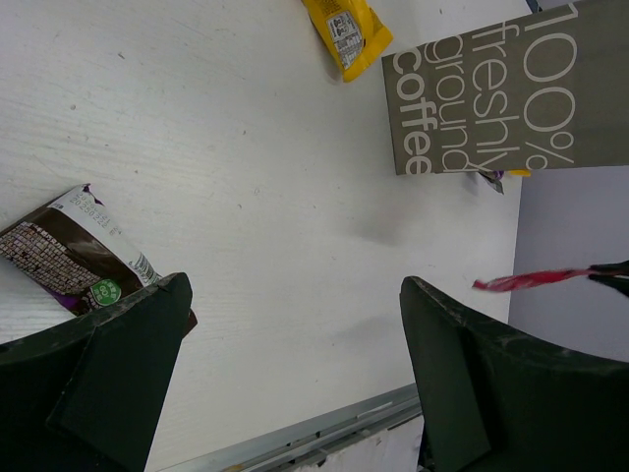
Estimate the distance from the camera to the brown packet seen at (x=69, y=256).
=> 18.8 cm
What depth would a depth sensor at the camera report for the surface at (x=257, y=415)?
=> 32.0 cm
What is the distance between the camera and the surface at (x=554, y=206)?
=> 76.5 cm
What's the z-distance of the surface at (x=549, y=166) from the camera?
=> 34.0 cm
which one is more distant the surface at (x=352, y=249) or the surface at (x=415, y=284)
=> the surface at (x=352, y=249)
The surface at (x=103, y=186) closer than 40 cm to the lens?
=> yes
